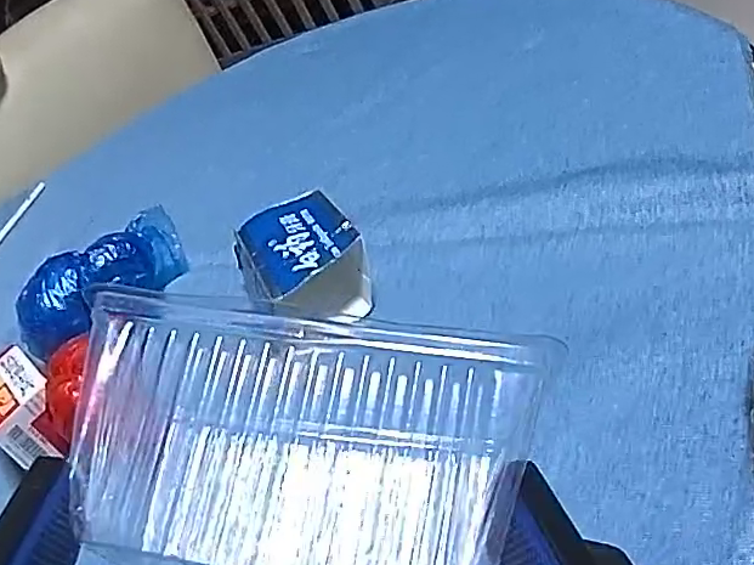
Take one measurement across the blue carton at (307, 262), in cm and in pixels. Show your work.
True size ≈ 6.9 cm
Endpoints: (243, 280), (364, 247)
Size in pixels = √((364 − 243)² + (280 − 247)²) = 125 px
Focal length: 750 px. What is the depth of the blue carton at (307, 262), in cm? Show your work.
Distance = focal length × true size ÷ size in pixels = 750 × 6.9 ÷ 125 = 41.4 cm
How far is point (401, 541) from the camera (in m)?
0.107
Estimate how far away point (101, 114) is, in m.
1.034
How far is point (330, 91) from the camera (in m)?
0.669
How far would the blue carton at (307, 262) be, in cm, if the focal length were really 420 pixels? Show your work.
Distance = focal length × true size ÷ size in pixels = 420 × 6.9 ÷ 125 = 23.2 cm
